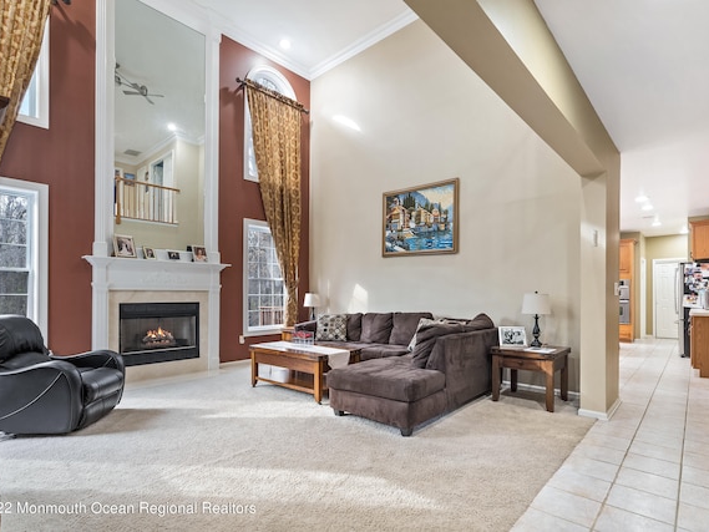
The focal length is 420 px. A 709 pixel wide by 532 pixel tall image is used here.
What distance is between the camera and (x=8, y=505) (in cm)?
224

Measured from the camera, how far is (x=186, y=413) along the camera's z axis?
3872mm

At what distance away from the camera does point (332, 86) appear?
7.16 m

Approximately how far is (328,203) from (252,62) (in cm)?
247

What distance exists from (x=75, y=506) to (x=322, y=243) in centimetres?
525

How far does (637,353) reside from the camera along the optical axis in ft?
25.1

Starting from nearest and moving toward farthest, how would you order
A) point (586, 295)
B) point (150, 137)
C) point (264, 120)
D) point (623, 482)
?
point (623, 482)
point (586, 295)
point (150, 137)
point (264, 120)

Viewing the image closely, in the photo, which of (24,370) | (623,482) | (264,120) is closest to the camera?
(623,482)

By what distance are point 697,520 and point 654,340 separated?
916cm

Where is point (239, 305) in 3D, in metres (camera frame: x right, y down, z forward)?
(-1.72, 0.60, 6.37)

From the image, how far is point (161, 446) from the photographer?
3036 mm

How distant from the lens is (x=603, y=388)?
367cm

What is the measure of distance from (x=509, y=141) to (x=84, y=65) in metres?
4.98

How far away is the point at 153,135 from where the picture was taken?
554 cm

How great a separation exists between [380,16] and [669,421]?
605 centimetres

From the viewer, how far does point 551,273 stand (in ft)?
15.0

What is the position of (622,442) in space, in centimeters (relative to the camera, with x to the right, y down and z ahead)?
(201, 133, 311)

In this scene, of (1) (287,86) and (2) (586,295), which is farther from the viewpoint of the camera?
(1) (287,86)

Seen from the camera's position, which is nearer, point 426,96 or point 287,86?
point 426,96

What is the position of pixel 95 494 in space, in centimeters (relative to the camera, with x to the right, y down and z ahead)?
(-143, 126, 236)

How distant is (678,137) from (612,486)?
3241 millimetres

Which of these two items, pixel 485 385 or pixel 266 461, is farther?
pixel 485 385

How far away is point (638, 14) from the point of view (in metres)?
2.21
